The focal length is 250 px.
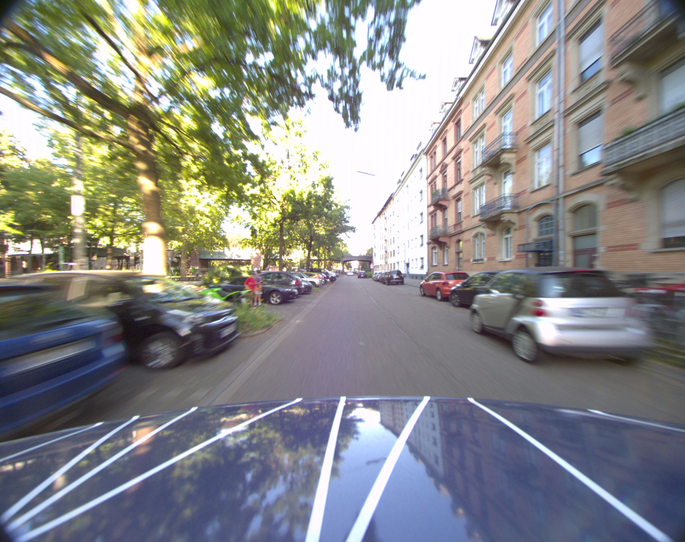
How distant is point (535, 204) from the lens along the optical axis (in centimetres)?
1305

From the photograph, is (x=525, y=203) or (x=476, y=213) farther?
(x=476, y=213)

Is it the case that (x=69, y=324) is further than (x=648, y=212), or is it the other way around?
(x=648, y=212)

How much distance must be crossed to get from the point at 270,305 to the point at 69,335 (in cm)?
943

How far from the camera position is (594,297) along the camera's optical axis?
3662mm

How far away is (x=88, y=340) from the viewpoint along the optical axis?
7.89ft

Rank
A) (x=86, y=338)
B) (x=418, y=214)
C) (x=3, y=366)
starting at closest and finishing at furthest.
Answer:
1. (x=3, y=366)
2. (x=86, y=338)
3. (x=418, y=214)

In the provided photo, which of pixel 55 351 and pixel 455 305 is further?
pixel 455 305

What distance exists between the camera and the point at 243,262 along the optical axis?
7907 cm

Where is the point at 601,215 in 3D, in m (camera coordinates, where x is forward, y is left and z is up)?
(9.64, -10.12, 2.16)

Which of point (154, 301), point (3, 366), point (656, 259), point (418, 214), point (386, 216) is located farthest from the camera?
point (386, 216)

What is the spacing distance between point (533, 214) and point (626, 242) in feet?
16.0

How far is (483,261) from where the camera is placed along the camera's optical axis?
18.0 metres

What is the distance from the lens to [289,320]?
8322 millimetres

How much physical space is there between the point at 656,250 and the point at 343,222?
89.2ft

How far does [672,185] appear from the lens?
25.2ft

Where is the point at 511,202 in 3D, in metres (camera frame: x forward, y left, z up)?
(15.11, -10.29, 4.18)

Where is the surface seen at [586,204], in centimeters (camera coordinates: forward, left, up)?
(1031, -1016, 276)

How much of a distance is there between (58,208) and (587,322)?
20013mm

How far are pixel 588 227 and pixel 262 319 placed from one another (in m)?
14.1

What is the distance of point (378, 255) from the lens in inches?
2979

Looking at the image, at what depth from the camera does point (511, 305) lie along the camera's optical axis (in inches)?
173

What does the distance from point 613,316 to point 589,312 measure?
0.34 meters
